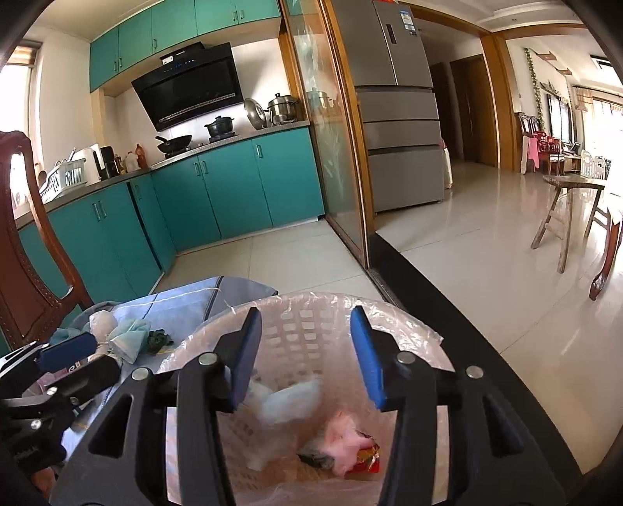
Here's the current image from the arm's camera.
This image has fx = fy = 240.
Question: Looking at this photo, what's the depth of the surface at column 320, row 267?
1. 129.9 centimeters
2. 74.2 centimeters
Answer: 1

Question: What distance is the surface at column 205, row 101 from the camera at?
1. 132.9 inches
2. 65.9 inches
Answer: 2

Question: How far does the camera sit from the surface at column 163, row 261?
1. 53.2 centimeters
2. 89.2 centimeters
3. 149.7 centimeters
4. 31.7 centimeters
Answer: 3

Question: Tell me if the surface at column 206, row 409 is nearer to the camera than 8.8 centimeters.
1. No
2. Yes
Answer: 2

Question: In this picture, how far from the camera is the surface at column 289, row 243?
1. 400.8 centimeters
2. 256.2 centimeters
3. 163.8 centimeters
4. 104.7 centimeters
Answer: 3

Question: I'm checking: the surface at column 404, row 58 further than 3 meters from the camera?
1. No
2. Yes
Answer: 1

